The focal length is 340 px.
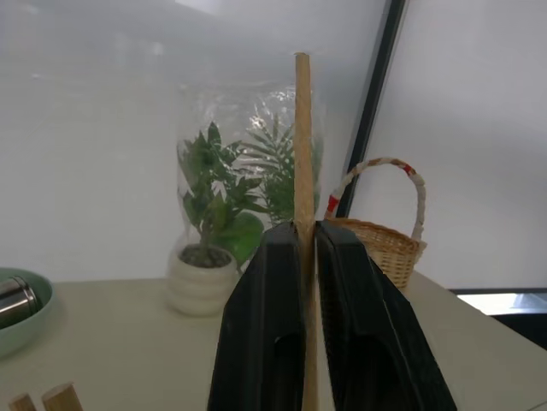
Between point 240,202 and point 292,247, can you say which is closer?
point 292,247

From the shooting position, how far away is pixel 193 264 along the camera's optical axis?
1.557 ft

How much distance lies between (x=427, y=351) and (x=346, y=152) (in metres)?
0.88

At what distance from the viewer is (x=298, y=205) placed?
0.10m

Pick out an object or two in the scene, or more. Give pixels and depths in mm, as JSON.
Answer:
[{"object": "green bowl", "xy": [24, 335], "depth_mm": 350}]

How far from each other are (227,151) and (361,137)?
51.1 cm

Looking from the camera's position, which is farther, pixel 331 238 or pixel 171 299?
pixel 171 299

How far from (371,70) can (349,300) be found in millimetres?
886

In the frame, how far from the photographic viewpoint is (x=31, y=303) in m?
0.37

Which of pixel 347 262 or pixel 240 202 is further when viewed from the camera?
pixel 240 202

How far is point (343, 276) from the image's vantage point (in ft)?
0.23

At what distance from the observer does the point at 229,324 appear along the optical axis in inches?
2.51

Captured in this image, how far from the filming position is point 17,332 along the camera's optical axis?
1.108 feet

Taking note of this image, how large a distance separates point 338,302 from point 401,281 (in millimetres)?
619

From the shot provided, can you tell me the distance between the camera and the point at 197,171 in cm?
46.7

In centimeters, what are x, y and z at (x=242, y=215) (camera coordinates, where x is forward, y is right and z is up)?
(49.2, -4.5, -1.1)

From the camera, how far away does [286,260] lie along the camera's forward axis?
7.2 cm

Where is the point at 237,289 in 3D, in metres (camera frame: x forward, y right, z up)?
(0.070, -0.007, -0.017)
